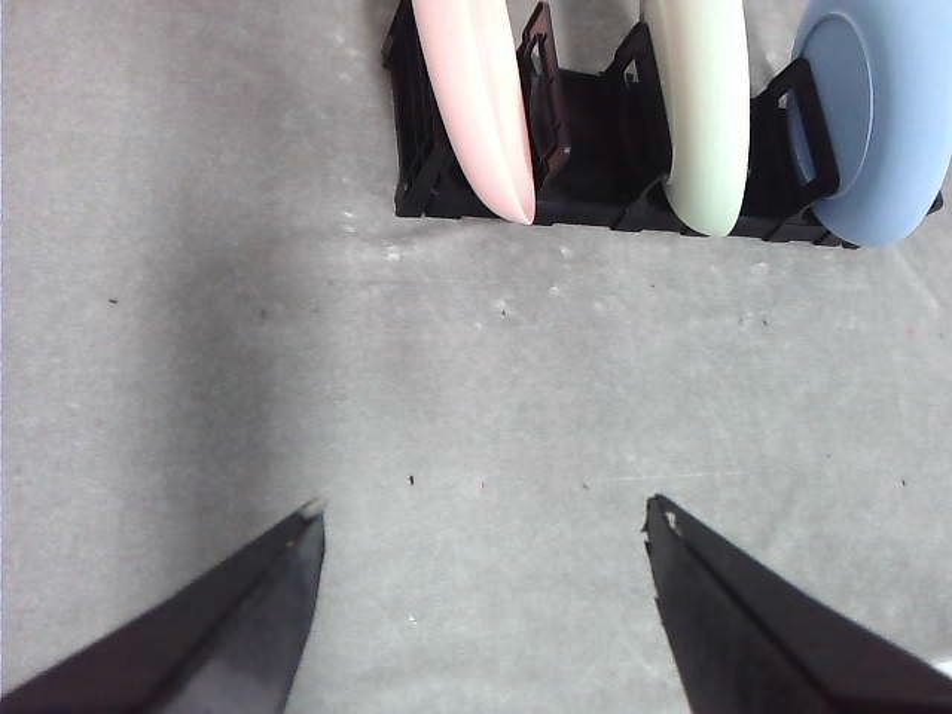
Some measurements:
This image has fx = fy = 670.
Only counting the approach direction, the rack located at 594,150 is forward of the fingertip plane by 39.5cm.
Per the wrist feed, pointing the jaws at the rack located at 594,150 needs a move up.
Relative to my fingers, the rack located at 594,150 is on my right.
